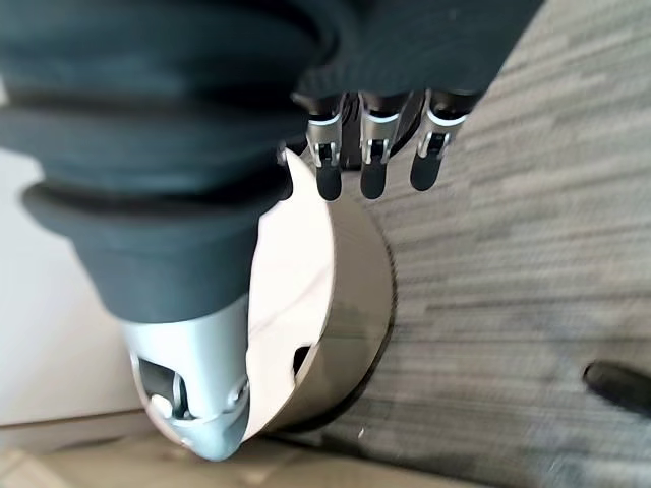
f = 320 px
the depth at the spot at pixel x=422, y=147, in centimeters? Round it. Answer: roughly 16 cm
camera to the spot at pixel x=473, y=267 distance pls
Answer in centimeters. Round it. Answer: roughly 61 cm
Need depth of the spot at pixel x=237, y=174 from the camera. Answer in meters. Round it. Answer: roughly 0.05 m
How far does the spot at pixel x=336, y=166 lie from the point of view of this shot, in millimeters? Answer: roughly 169 mm
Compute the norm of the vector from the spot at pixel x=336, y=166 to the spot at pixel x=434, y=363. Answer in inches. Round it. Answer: roughly 22 in
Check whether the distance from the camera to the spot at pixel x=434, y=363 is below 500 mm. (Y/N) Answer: N
